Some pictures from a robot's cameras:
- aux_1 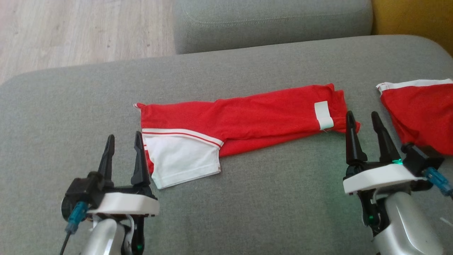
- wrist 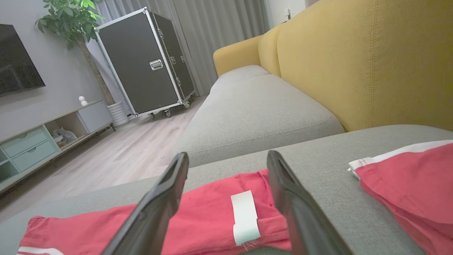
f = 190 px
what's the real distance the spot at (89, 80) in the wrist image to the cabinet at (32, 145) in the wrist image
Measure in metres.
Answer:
1.66
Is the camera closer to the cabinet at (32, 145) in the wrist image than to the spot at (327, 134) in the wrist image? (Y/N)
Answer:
N
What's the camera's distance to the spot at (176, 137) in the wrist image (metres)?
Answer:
1.85
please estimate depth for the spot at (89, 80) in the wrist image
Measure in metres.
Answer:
3.09
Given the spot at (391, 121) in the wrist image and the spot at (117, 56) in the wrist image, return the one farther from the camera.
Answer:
spot at (117, 56) in the wrist image
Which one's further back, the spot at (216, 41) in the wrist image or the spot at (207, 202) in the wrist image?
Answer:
spot at (216, 41) in the wrist image
